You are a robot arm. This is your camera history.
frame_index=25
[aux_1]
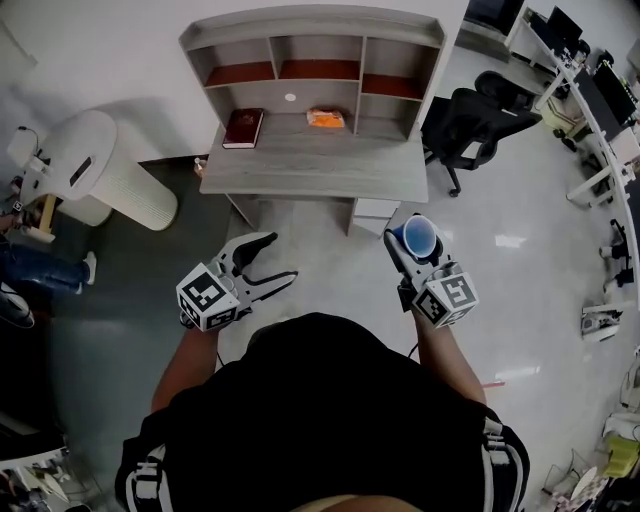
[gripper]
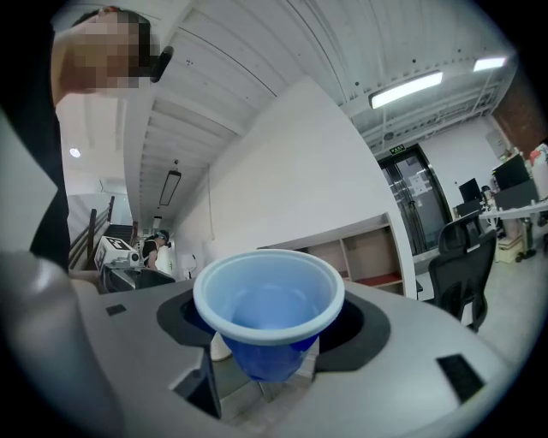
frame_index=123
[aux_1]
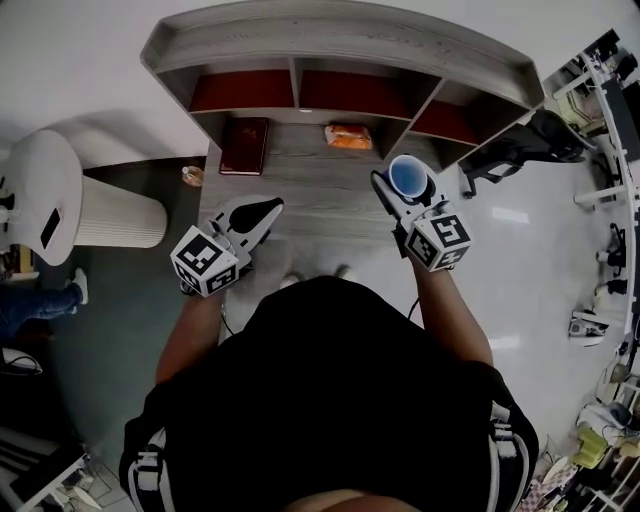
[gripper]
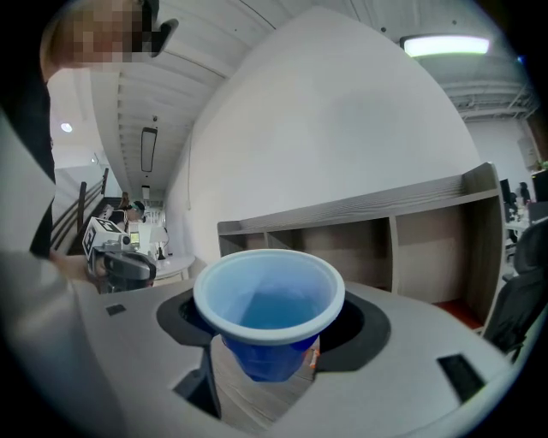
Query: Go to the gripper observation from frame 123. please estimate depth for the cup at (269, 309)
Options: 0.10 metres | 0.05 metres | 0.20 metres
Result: 0.10 metres
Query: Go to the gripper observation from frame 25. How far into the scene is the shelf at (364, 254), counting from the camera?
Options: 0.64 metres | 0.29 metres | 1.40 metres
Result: 0.64 metres
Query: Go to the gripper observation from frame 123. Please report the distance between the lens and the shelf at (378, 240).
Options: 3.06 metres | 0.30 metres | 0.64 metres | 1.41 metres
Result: 0.30 metres
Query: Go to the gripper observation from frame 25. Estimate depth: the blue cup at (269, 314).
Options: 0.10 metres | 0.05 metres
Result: 0.10 metres
